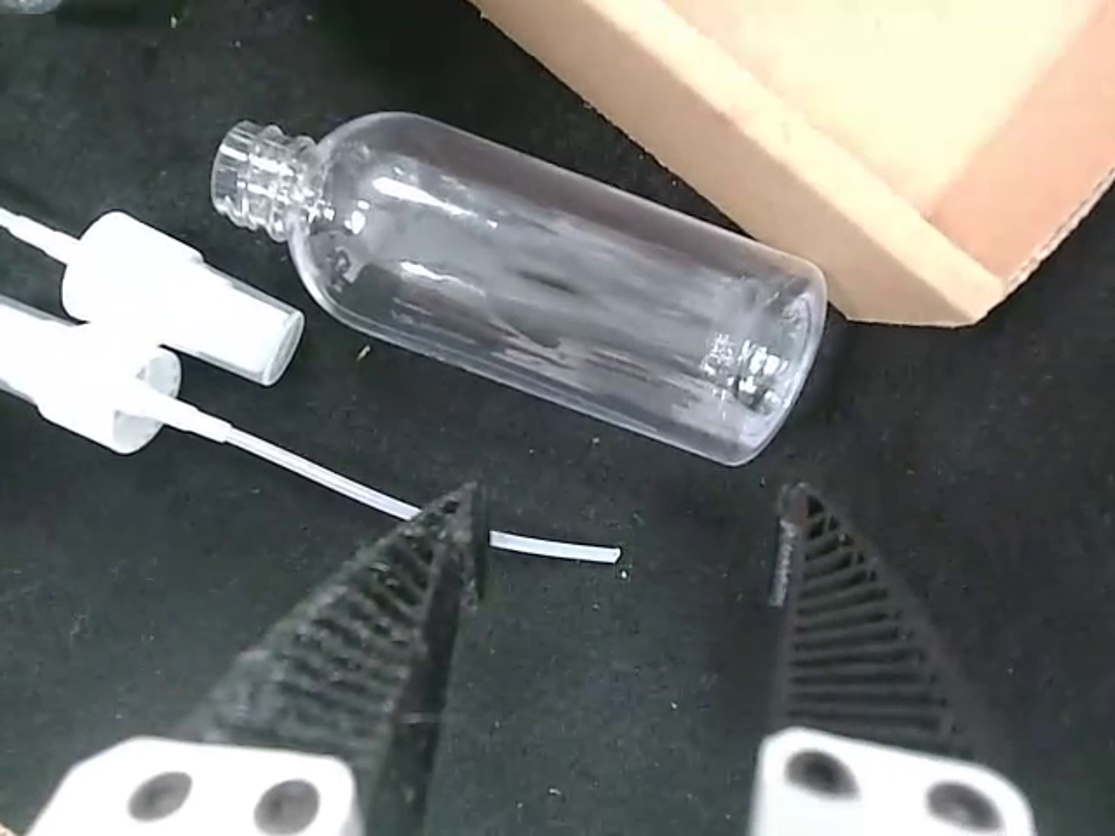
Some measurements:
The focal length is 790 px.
Find the depth of the topless bottle. I need it in millimeters. Just the number.
137
How far should the jaws open to grab the topless bottle (millimeters)? Just the number.
41
How big is the topless bottle along its longest side (millimeters)? Just the number.
113
